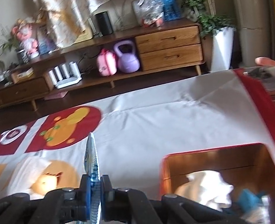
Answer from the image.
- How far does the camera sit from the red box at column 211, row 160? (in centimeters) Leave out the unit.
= 33.9
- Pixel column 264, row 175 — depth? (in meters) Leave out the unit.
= 0.313
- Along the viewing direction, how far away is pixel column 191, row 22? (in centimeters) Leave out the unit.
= 158.2
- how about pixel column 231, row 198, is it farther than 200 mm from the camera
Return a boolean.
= True
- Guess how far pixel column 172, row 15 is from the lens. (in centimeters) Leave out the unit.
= 177.4
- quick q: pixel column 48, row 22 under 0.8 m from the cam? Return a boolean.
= False
